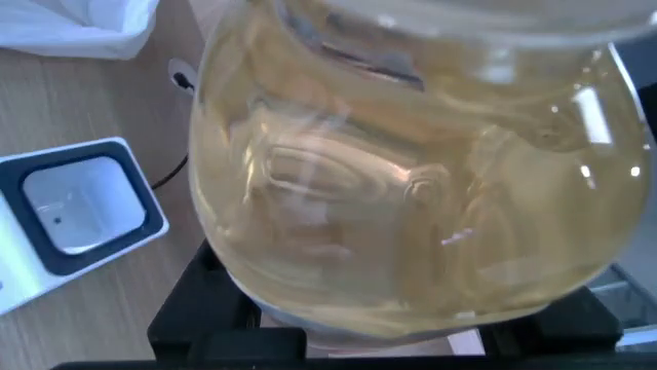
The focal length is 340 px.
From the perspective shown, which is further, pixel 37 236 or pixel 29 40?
pixel 29 40

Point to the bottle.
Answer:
(412, 185)

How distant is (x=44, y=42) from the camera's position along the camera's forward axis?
28.8cm

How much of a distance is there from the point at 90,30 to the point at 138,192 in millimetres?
181

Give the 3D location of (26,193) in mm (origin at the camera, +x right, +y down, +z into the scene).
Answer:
(-195, 8, 216)

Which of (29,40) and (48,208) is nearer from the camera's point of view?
(48,208)

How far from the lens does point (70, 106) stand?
0.327m

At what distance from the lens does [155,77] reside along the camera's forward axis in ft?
1.483

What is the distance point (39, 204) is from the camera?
22.0 cm

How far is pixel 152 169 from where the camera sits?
38.6cm

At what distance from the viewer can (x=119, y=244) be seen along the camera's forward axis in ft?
0.825

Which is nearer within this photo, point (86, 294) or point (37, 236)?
point (37, 236)

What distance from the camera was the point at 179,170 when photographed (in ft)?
1.375

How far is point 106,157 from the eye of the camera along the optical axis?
0.269 m

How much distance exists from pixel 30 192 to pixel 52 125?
12.0 centimetres

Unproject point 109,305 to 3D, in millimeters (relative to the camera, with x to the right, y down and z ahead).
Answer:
(-187, 107, 288)

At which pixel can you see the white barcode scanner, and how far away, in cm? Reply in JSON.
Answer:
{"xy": [78, 210], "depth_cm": 24.0}

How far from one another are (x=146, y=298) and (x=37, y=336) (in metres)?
0.088

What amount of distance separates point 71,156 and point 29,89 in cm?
11.2
